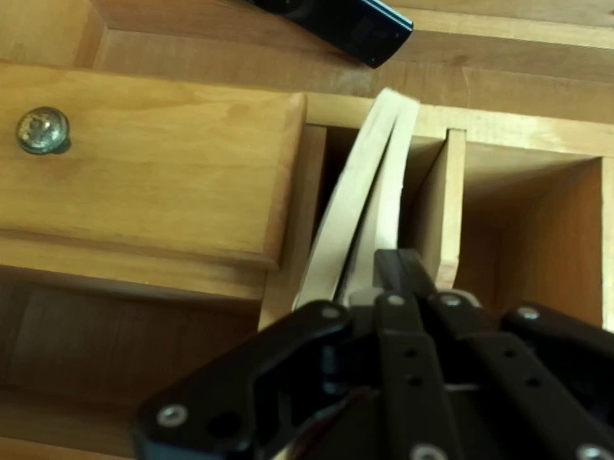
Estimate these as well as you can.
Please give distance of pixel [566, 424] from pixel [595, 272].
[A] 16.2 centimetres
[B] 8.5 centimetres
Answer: [A] 16.2 centimetres
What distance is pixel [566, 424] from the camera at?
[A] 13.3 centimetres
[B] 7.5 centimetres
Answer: [B] 7.5 centimetres
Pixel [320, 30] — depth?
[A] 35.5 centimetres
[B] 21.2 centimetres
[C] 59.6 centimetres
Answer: [A] 35.5 centimetres
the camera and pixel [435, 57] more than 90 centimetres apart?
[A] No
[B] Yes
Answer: [A] No
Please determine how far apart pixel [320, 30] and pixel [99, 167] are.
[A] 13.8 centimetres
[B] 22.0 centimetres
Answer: [B] 22.0 centimetres
